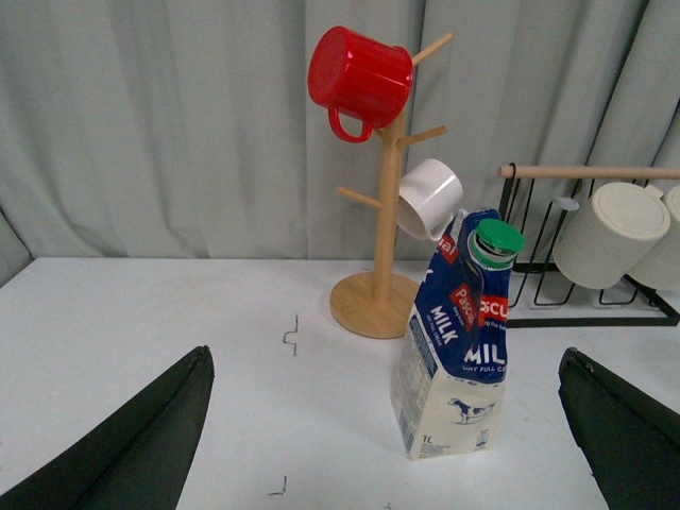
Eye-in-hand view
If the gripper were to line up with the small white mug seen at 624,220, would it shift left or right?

Right.

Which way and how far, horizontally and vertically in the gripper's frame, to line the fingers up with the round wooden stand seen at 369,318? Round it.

Right: 3 cm, down: 24 cm.

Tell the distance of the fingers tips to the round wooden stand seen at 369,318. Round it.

41 cm.

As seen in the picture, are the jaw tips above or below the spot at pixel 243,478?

Above.

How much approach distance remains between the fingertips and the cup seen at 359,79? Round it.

30 cm.

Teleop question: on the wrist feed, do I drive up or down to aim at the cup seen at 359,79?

Up.

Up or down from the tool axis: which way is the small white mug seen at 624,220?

Down.

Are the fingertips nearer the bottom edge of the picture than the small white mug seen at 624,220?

Yes.

